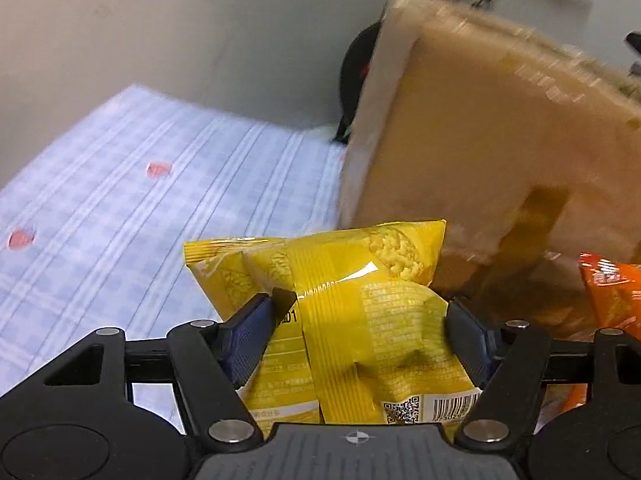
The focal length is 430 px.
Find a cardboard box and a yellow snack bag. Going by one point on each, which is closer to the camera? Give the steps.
Cardboard box: at (491, 129), depth ≈ 24.3 cm
Yellow snack bag: at (382, 359), depth ≈ 12.6 cm
Compare the depths: 12.6 < 24.3
Closer to the camera: yellow snack bag
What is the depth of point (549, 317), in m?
0.32
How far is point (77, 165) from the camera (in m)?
0.37
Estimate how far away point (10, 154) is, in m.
0.78
